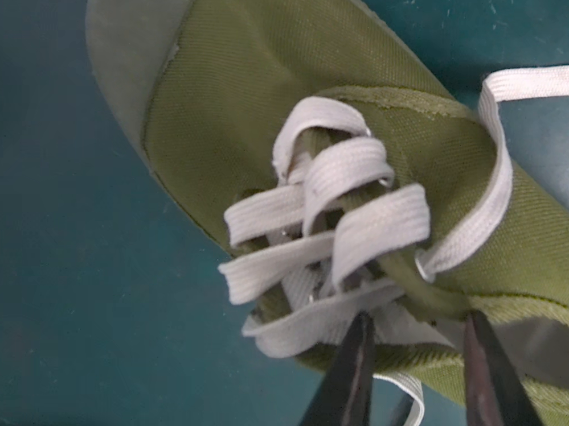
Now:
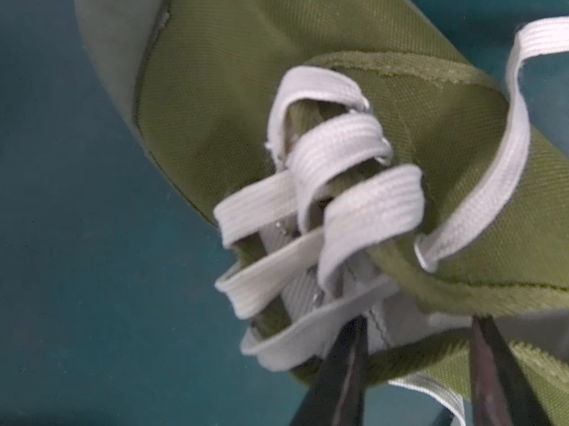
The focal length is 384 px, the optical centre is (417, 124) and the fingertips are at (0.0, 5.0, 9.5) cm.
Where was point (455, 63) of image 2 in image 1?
[443, 99]
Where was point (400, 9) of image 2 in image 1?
[394, 50]
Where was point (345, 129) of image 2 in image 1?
[359, 150]
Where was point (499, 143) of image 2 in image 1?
[490, 174]
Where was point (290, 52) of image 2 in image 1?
[294, 85]
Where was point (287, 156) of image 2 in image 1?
[290, 173]
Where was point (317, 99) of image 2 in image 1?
[327, 127]
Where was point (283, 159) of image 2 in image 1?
[286, 176]
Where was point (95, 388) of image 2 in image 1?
[84, 394]
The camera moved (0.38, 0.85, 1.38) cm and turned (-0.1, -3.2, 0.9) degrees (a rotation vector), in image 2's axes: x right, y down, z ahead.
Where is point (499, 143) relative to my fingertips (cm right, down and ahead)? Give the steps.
Match in image 1: (490, 174)
Lens distortion: small, but non-square pixels can throw off triangulation
Estimated depth ≈ 11.4 cm
Right of the camera = (x - centre x) · depth / focal length = (499 - 417) · 11.4 / 384 = 2.4 cm
Down from the camera = (y - centre y) · depth / focal length = (143 - 124) · 11.4 / 384 = 0.6 cm
From the fingertips = (right, down, depth) - fingertips = (2.4, 0.6, 11.4) - (0.0, 5.0, 9.5) = (2.4, -4.4, 1.9) cm
Is that point where the fingertips would close? no
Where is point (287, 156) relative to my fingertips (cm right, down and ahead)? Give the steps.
Match in image 1: (290, 173)
Lens distortion: small
With the camera's turn undone = (290, 173) rotated by (0.1, 3.2, -0.9) degrees = (314, 173)
Disparity in x = 314 - 287 = 27 px
Pixels from centre = 314 - 417 = -103 px
Depth = (focal length · move right - pixels from centre · move ahead) / disparity = (384 · 0.38 - (-103) · 1.38) / 27 = (145.92 - (-142.14)) / 27 = 288.06 / 27 = 10.7 cm
Right of the camera = (x - centre x) · depth / focal length = (287 - 417) · 10.7 / 384 = -3.6 cm
Down from the camera = (y - centre y) · depth / focal length = (156 - 124) · 10.7 / 384 = 0.9 cm
From the fingertips = (right, down, depth) - fingertips = (-3.6, 0.9, 10.7) - (0.0, 5.0, 9.5) = (-3.6, -4.1, 1.2) cm
Is that point where the fingertips would close? no
